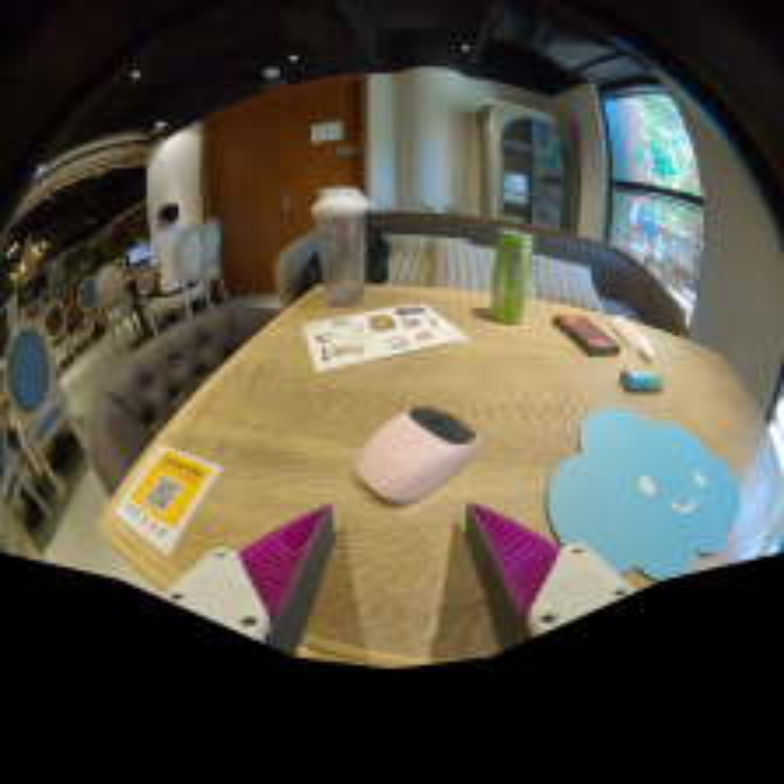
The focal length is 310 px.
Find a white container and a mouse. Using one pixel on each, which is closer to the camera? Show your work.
White container: pixel (337, 215), depth: about 43.1 cm
Mouse: pixel (418, 449), depth: about 22.1 cm
Depths: 22.1 < 43.1
Closer to the camera: mouse
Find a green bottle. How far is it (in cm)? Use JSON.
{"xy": [516, 250], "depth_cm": 40.2}
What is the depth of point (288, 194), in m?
2.590
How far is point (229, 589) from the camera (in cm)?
7.1
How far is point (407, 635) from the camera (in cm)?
13.6
